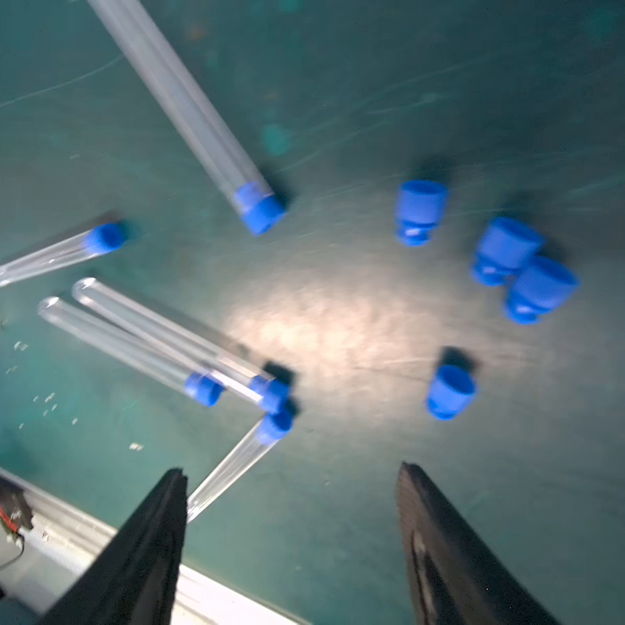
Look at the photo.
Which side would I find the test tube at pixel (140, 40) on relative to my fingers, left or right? Left
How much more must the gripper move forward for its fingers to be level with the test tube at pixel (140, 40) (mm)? 128 millimetres
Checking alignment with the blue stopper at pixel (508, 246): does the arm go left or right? Right
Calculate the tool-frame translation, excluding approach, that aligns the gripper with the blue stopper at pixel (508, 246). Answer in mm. Right 73 millimetres and up 49 millimetres
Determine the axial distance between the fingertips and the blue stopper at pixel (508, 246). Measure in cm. 4.8 centimetres
